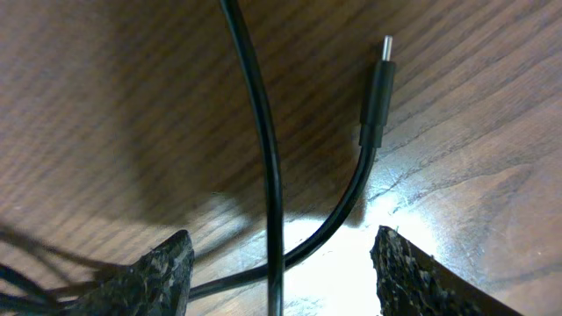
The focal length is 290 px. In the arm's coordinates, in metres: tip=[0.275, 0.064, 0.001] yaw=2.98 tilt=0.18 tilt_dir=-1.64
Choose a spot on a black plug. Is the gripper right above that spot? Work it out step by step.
Black plug: at (379, 87)
Spot straight below the gripper: (278, 256)
Error right in the image ≈ 0.030 m
Error up in the image ≈ 0.057 m
Image right, in the arm's axes = (cos(yaw), sin(yaw)) = (cos(2.98), sin(2.98)) = (-0.987, 0.161)
Image up, in the arm's axes = (-sin(yaw), cos(yaw)) = (-0.161, -0.987)
Move = error right × image right + error up × image up = 0.030 × (-0.987, 0.161) + 0.057 × (-0.161, -0.987) = (-0.039, -0.051) m
New position = tip + move = (0.275, 0.064) + (-0.039, -0.051) = (0.236, 0.013) m
Distance to move = √((-0.039)² + (-0.051)²) = 0.064 m
Lined up (within 0.02 m)? 0.064 ≥ 0.02, so no
